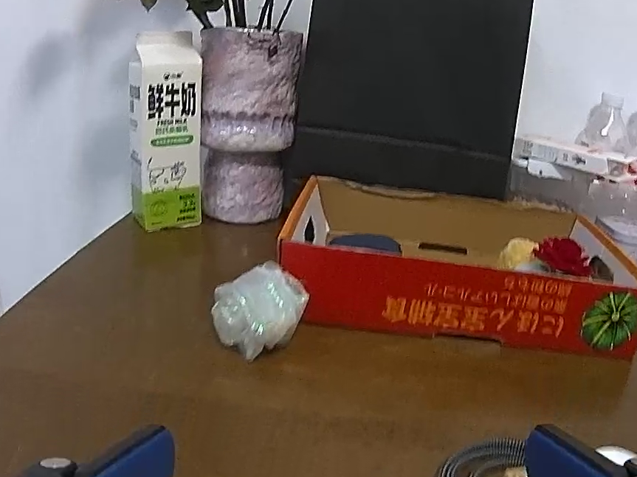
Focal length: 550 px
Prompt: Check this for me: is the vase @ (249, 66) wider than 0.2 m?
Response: No.

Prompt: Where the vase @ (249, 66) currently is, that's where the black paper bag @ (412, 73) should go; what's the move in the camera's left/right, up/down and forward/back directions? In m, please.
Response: 0.184 m to the left, 0.006 m up and 0.009 m back.

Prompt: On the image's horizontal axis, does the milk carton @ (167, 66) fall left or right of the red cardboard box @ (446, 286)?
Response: Left.

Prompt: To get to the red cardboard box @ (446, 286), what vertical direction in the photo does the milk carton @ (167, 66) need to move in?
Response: Down.

